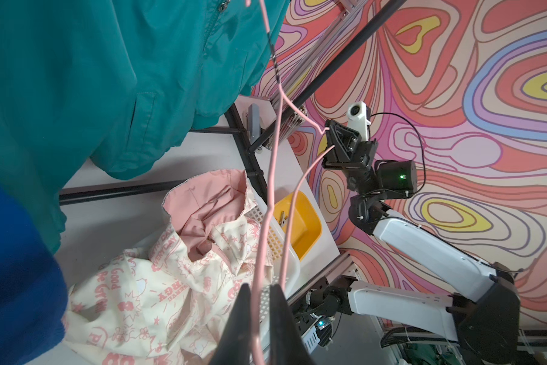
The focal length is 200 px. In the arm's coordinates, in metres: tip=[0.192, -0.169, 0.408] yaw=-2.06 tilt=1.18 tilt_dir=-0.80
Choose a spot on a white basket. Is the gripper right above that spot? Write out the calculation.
White basket: pixel (276, 236)
Going straight down, the gripper lands at: (141, 318)
Error right in the picture ≈ 0.277 m
Error up in the picture ≈ 0.173 m
Picture right, in the arm's axes = (cos(yaw), sin(yaw)) = (cos(-2.06), sin(-2.06)) = (-0.470, -0.883)
Picture up, in the arm's axes = (-sin(yaw), cos(yaw)) = (0.883, -0.470)
Move = error right · picture right + error up · picture up = 0.277 · (-0.470, -0.883) + 0.173 · (0.883, -0.470) = (0.023, -0.326) m
Goal = tip + move = (0.192, -0.169) + (0.023, -0.326) = (0.215, -0.495) m
Length of the move = √(0.023² + (-0.326)²) = 0.327 m
Lined up (within 0.02 m)? 0.327 ≥ 0.02, so no
